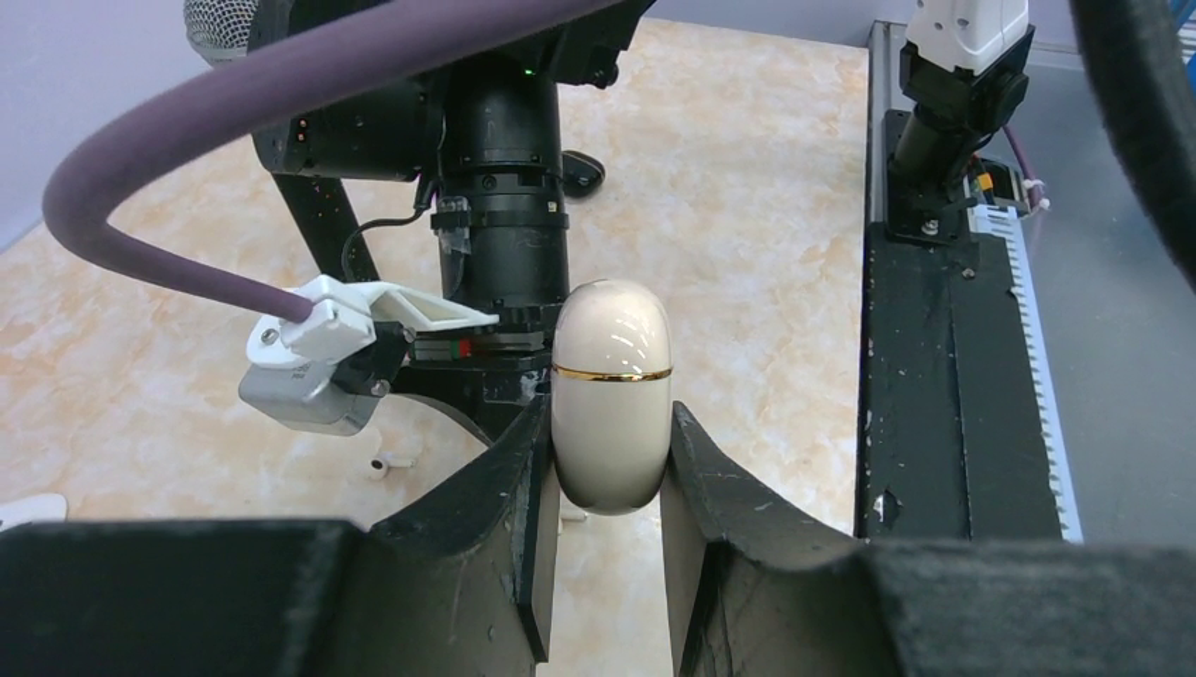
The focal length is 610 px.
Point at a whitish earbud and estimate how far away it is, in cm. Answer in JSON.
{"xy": [612, 349], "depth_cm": 10.1}
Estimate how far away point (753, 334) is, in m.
0.465
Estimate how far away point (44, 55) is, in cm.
53.9
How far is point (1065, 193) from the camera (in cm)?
56.4
